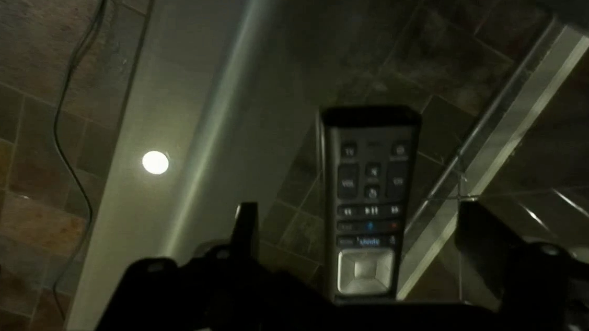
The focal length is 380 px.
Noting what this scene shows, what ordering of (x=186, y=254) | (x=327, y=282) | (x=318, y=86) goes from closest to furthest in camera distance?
(x=318, y=86) → (x=327, y=282) → (x=186, y=254)

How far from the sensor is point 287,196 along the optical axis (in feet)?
0.809

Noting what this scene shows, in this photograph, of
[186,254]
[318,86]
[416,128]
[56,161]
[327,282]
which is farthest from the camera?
[56,161]

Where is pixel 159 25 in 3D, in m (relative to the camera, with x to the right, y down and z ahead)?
(-0.070, -0.073, 0.198)

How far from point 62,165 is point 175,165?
93.7cm

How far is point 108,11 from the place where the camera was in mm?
852

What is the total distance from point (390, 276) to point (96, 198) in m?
1.019

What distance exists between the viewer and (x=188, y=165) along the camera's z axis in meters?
0.235

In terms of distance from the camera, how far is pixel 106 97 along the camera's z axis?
0.933 m

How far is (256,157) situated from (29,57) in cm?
91.1

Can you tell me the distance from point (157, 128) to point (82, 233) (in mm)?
1044

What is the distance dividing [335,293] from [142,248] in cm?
13.5

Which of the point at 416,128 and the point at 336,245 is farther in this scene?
the point at 336,245

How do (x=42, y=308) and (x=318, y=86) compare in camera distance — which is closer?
(x=318, y=86)

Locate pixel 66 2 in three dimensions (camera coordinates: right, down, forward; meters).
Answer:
(-0.500, -0.358, 0.838)

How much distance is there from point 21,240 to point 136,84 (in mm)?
1154

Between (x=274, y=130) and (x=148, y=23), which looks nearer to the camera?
(x=148, y=23)

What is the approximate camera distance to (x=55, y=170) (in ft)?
3.309

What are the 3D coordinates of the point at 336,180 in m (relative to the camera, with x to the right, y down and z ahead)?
(0.023, 0.008, 0.206)

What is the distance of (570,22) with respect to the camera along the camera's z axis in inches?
8.51

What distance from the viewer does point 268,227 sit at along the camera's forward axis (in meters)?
0.256

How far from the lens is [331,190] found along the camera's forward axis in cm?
21.0

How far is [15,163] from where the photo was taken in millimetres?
992
